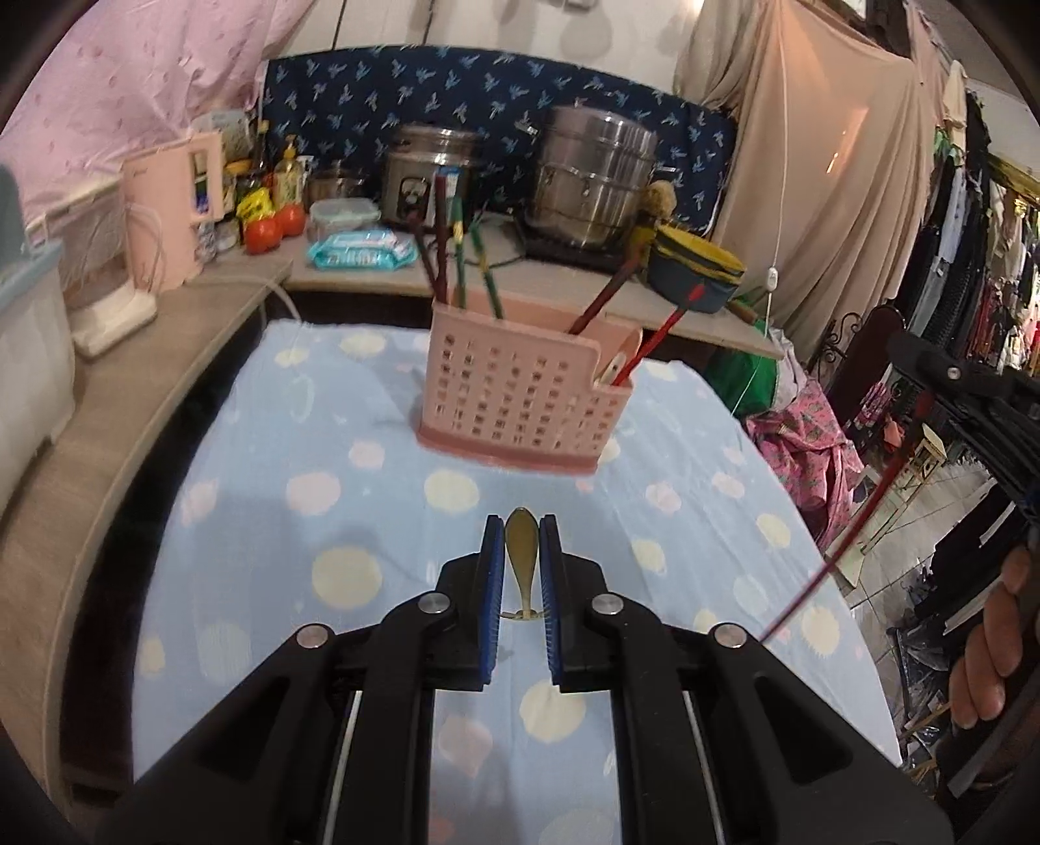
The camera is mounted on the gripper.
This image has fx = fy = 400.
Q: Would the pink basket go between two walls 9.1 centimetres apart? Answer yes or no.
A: No
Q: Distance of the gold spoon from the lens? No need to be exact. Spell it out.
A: Thirteen centimetres
